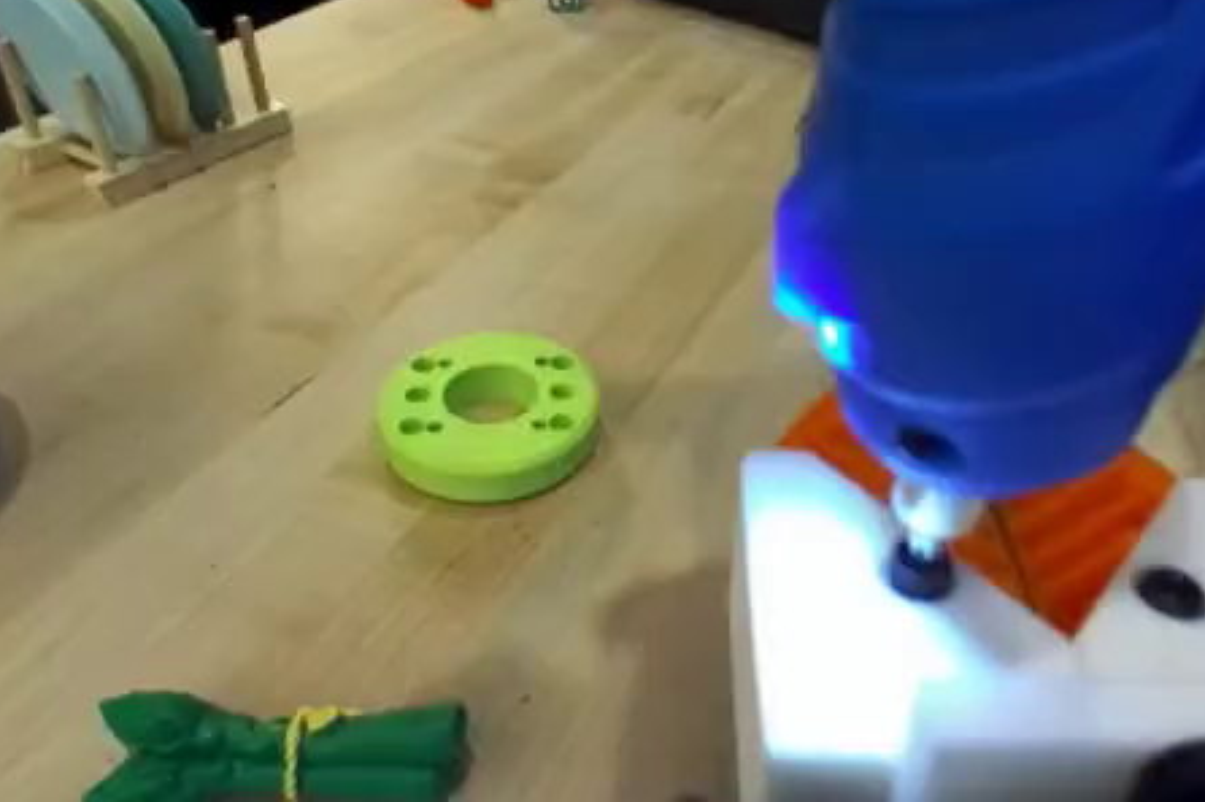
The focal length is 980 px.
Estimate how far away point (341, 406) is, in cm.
41.8
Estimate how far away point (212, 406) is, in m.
0.413
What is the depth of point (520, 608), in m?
0.340
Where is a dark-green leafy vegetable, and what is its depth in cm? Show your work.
Position in the image: (276, 743)
Endpoints: (122, 746), (468, 746)
Span in the image = 468 − 122 = 346 px
True span ≈ 9.3 cm
Distance from the camera = focal length × true span ÷ span in the image = 980 × 9.3 ÷ 346 = 26.3 cm
